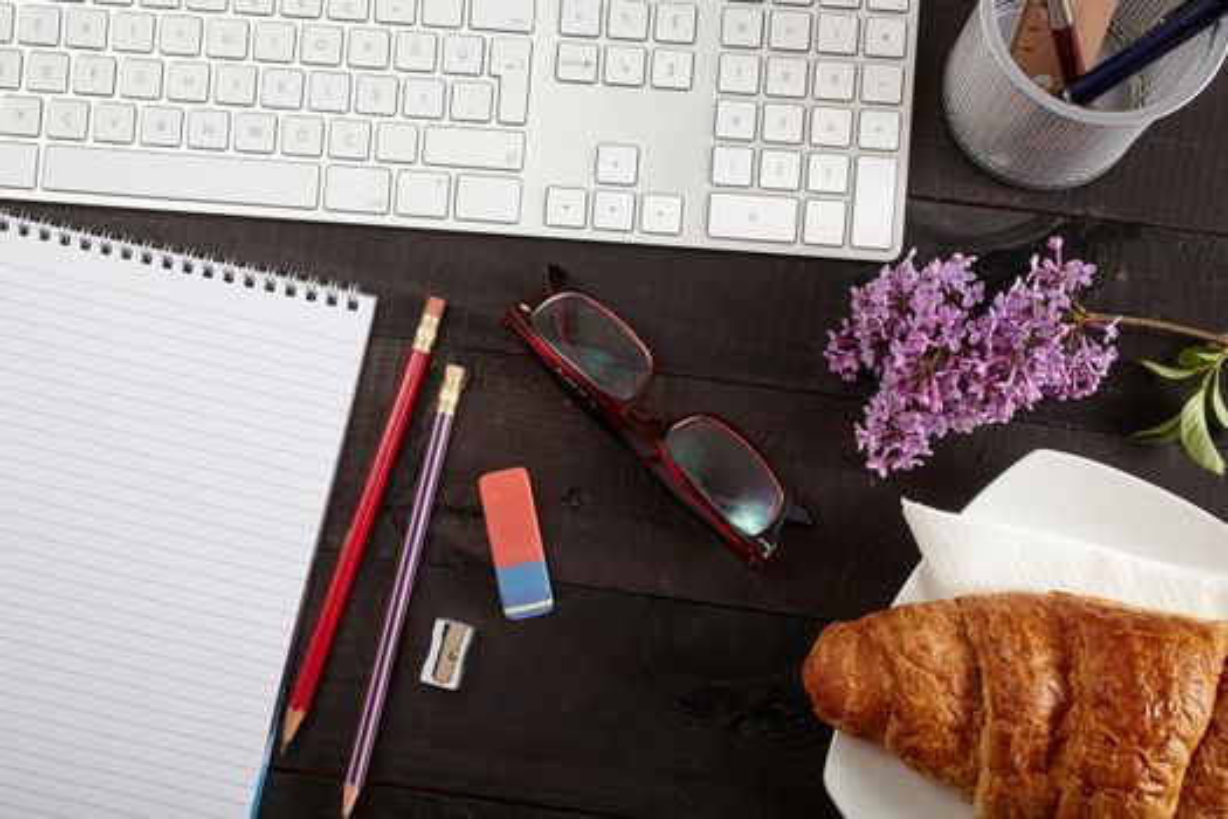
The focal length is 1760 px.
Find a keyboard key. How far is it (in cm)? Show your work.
Position in the image: (181, 176)
Endpoints: (43, 167), (316, 186)
Size in the image = √((316 - 43)² + (186 - 167)²) = 274 px
Real size ≈ 10.8 cm
Distance = focal length · real size / size in the image = 1760 · 10.8 / 274 = 69.4 cm
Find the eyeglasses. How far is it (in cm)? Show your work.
Position in the image: (653, 438)
Endpoints: (520, 303), (777, 537)
Size in the image = √((777 - 520)² + (537 - 303)²) = 348 px
Real size ≈ 13.7 cm
Distance = focal length · real size / size in the image = 1760 · 13.7 / 348 = 69.3 cm
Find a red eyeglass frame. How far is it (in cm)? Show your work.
Position in the image: (649, 424)
Endpoints: (518, 303), (775, 546)
Size in the image = √((775 - 518)² + (546 - 303)²) = 354 px
Real size ≈ 14.0 cm
Distance = focal length · real size / size in the image = 1760 · 14.0 / 354 = 69.6 cm
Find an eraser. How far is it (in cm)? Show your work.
Position in the image: (515, 544)
Endpoints: (501, 471), (529, 616)
Size in the image = √((529 - 501)² + (616 - 471)²) = 148 px
Real size ≈ 5.8 cm
Distance = focal length · real size / size in the image = 1760 · 5.8 / 148 = 69.0 cm
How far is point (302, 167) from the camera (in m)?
0.693
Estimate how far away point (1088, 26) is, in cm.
63.4
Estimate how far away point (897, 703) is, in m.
0.624
